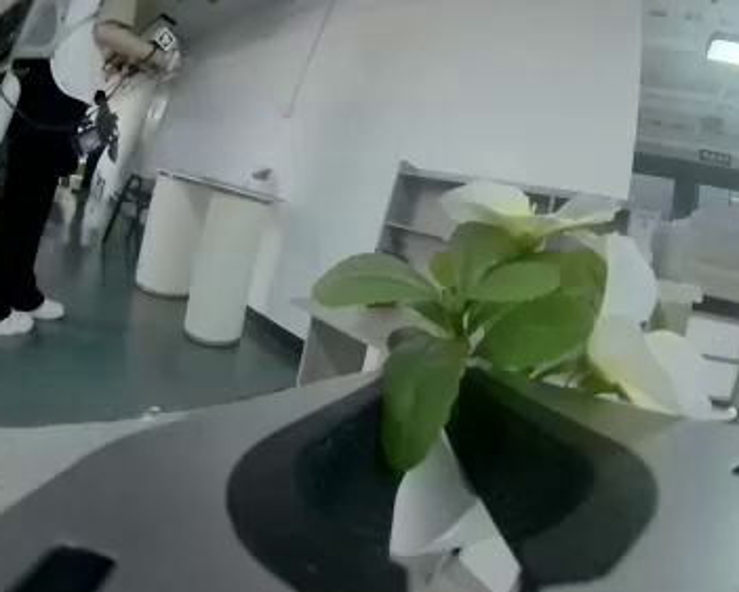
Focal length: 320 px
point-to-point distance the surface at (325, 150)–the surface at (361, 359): 113cm
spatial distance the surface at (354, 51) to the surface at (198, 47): 306cm
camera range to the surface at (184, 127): 290cm
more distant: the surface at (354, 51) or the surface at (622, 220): The surface at (354, 51)
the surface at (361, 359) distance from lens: 126cm
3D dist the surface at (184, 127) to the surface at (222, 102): 78cm
